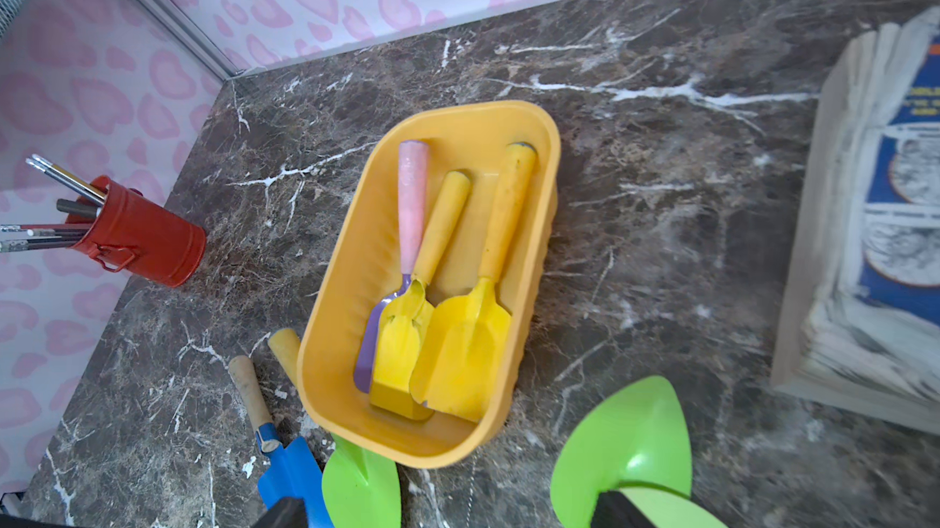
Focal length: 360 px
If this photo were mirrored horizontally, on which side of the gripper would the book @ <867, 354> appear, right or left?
left
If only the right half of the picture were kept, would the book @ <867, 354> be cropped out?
no
